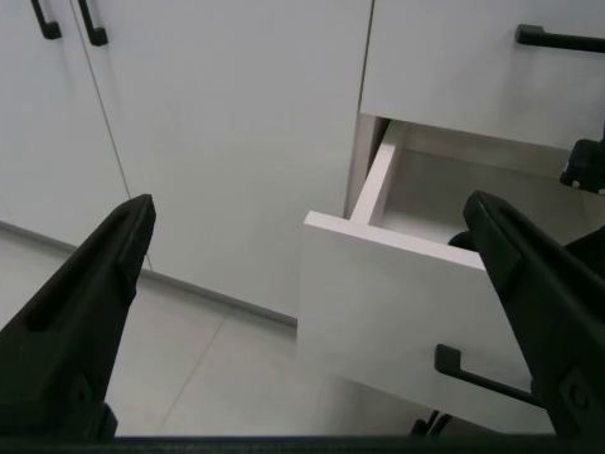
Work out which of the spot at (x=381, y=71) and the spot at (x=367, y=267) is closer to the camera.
the spot at (x=367, y=267)
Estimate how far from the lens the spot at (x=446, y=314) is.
0.371 m
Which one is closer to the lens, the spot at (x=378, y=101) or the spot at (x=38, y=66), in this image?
the spot at (x=378, y=101)
